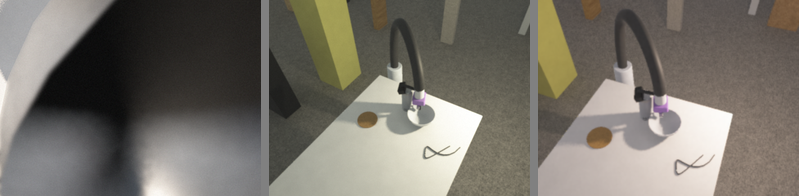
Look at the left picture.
Measured from the camera, the can seen at x=141, y=101 is 5 mm away.
Measured in 3D, the distance from the point at x=2, y=101 to the can seen at x=141, y=101 is 215 mm.
From where the picture was taken, the point at x=2, y=101 is about 144 mm away.
Of the point at x=198, y=187 and the point at x=5, y=80, the camera is farther from the point at x=5, y=80.
The z-distance from the camera to the point at x=124, y=99 is 5 mm.
The segment joining the point at x=124, y=99 and the point at x=5, y=80 has a length of 200 mm.
The distance of the point at x=224, y=153 from the point at x=124, y=63 is about 7 mm.
